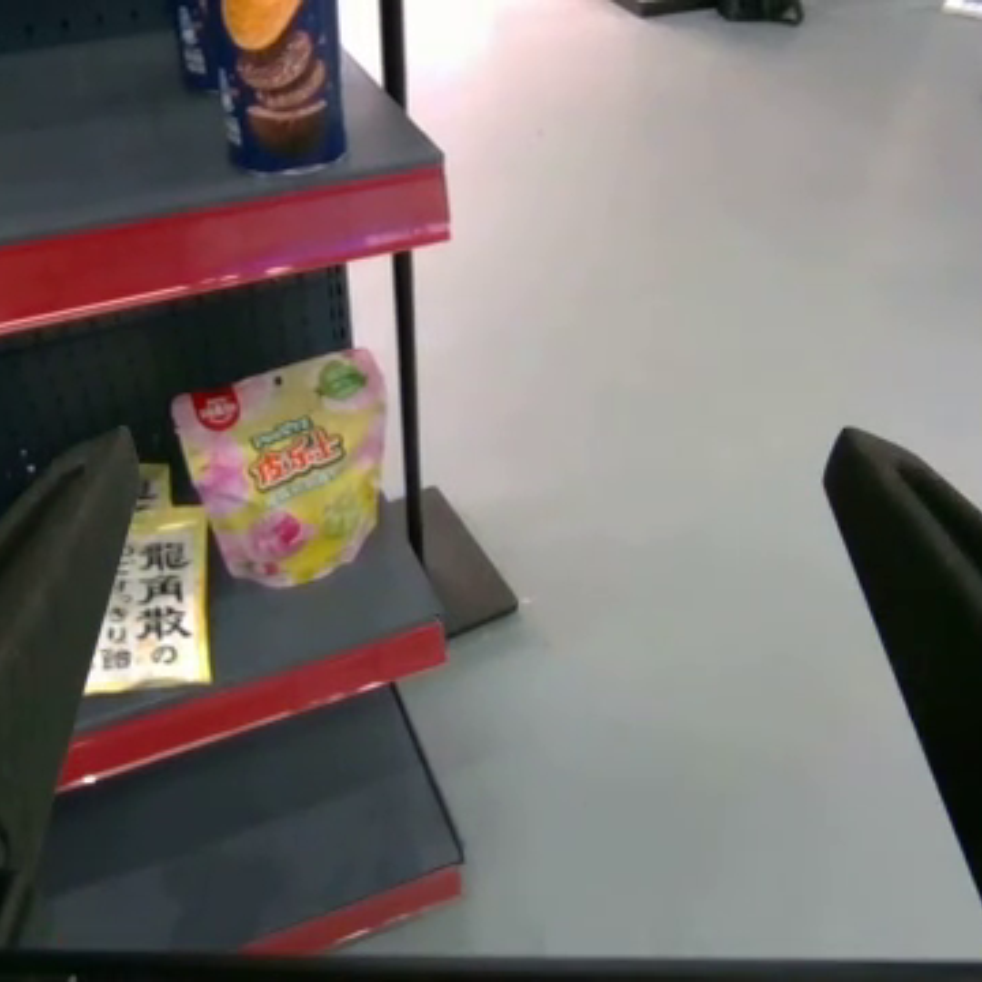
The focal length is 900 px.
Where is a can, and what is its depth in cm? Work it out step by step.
Pixel: (276, 39)
Edge pixels: (221, 89), (338, 81)
Span in the image = √((338 - 221)² + (89 - 81)²) = 117 px
Physical span ≈ 6.0 cm
Distance = focal length × physical span / span in the image = 900 × 6.0 / 117 = 46.2 cm
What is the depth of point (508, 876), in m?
1.13
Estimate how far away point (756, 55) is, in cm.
293.8
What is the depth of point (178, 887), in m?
1.04
